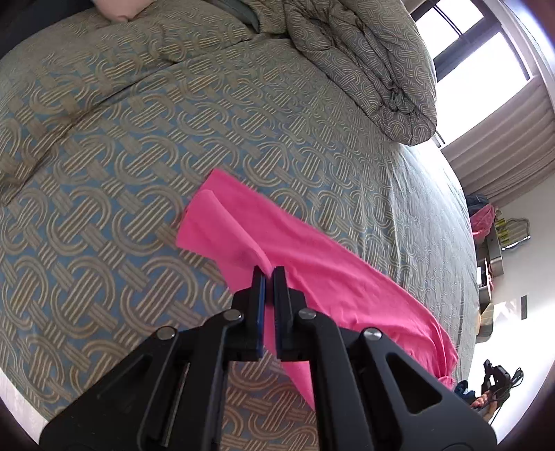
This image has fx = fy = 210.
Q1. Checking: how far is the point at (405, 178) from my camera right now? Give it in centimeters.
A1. 53.7

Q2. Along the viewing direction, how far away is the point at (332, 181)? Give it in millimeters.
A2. 359

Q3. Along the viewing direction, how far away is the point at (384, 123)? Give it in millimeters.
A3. 563

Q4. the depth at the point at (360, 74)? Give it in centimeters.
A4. 51.5

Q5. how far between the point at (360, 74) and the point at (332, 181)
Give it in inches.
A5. 18.1

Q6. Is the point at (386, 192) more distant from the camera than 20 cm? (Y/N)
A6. Y.

